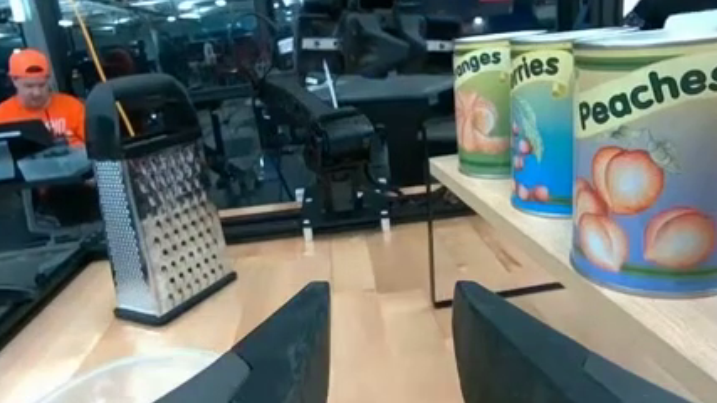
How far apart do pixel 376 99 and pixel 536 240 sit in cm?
78.2

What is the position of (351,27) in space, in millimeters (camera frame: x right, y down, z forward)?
(-7, -175, 550)

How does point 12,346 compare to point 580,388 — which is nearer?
point 580,388

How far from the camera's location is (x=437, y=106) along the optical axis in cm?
108.2

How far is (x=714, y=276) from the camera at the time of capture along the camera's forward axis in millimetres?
214

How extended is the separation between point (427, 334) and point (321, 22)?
327 mm

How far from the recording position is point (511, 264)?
59.8 centimetres

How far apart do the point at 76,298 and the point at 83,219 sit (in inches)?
90.16

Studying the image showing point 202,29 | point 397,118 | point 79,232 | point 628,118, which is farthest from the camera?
point 202,29

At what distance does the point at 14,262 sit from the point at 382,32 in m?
3.495

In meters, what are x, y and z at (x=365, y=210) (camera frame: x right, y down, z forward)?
(0.008, 0.013, 0.763)

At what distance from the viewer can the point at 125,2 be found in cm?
334.4

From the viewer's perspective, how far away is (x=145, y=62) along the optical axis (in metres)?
3.440

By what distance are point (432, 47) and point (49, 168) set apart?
165.9 cm

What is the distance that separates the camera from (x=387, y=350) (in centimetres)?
46.1

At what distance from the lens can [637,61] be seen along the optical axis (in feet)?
0.646

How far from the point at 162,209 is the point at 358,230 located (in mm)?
288

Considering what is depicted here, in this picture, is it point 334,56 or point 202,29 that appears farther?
point 202,29

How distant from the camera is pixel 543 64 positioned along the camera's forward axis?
292 millimetres

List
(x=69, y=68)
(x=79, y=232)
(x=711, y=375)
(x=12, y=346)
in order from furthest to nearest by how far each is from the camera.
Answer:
1. (x=69, y=68)
2. (x=79, y=232)
3. (x=12, y=346)
4. (x=711, y=375)

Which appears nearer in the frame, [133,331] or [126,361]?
[126,361]

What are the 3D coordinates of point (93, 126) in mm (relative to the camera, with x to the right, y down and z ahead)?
(-258, -73, 519)

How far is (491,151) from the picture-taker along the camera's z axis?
0.396 m
